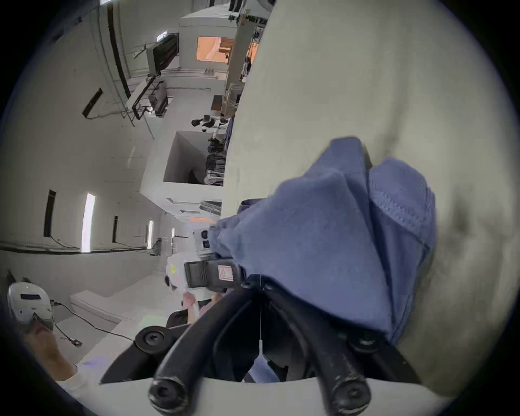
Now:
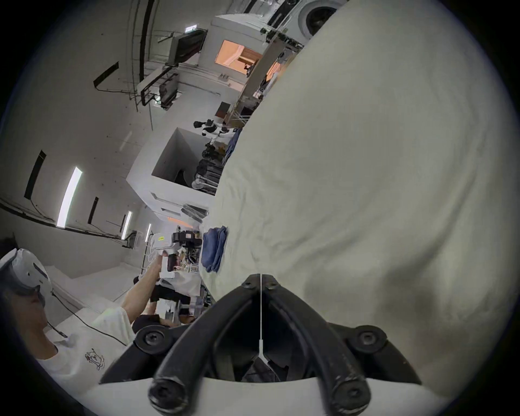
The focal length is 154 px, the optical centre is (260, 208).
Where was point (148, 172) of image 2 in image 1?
[159, 180]
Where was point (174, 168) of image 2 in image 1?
[184, 170]
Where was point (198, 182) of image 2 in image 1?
[210, 178]
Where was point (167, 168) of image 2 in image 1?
[177, 172]
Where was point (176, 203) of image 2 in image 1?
[193, 202]
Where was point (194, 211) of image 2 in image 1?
[212, 206]
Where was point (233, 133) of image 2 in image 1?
[229, 121]
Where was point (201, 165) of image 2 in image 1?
[209, 161]
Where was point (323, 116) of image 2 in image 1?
[279, 72]
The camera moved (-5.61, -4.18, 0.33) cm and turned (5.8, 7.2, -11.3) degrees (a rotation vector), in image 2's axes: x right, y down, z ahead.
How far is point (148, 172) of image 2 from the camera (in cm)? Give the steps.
Same point in image 1: (159, 180)
Lens distortion: too large to triangulate
Depth by eye ~ 368.1 cm
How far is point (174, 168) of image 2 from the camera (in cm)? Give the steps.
Same point in image 1: (184, 170)
Lens distortion: too large to triangulate
Depth by eye ~ 575.7 cm
